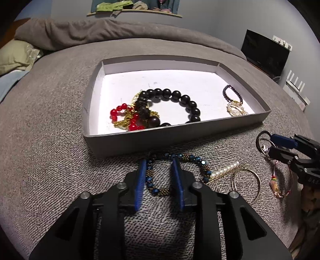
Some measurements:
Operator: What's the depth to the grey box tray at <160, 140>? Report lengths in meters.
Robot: 0.112 m
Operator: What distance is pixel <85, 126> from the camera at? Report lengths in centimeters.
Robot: 9.3 cm
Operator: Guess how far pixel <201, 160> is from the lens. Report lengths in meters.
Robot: 0.117 m
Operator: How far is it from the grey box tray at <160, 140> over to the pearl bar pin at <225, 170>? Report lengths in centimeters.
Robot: 7.6 cm
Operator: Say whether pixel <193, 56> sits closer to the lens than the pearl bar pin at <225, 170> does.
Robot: No
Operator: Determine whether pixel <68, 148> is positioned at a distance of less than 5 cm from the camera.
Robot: No
